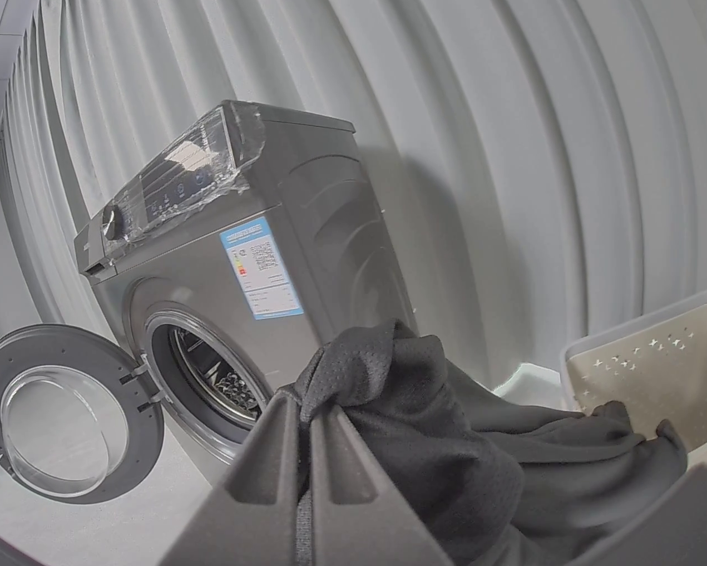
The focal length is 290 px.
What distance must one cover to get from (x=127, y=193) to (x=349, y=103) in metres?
0.575

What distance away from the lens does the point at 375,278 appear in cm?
50.4

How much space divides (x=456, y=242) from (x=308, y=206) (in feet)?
1.649

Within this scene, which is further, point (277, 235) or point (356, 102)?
point (356, 102)

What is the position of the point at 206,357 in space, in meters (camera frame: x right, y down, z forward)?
(-0.379, 0.207, 0.697)

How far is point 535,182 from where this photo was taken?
2.060ft

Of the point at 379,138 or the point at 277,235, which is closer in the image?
the point at 277,235

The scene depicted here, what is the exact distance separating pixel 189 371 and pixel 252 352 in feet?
1.181

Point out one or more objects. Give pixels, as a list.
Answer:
- black garment (454, 446)

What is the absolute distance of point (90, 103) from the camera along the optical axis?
2.818 ft

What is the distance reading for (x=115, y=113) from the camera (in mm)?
847

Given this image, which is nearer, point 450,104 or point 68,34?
point 450,104

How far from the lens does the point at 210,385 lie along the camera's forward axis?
25.09 inches

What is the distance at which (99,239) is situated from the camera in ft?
1.333

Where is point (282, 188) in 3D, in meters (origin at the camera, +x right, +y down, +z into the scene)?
(-0.075, -0.102, 0.295)

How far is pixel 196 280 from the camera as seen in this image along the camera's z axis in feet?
1.137

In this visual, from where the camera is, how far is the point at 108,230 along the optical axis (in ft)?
1.164

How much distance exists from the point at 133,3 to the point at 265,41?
742 mm
